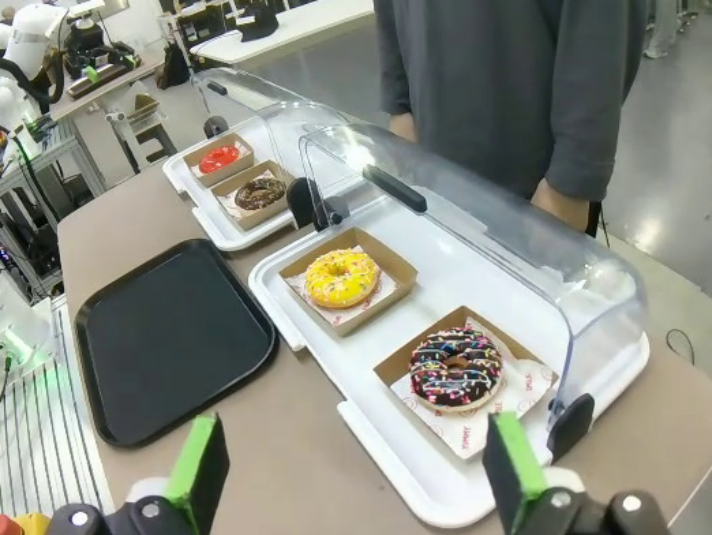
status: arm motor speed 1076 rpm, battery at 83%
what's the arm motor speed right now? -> the arm motor speed is 1076 rpm.
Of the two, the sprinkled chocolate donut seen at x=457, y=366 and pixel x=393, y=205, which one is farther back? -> Pixel x=393, y=205.
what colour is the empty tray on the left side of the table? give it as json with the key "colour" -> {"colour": "black"}
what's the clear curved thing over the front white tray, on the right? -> a clear plastic cover
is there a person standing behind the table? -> yes, there is
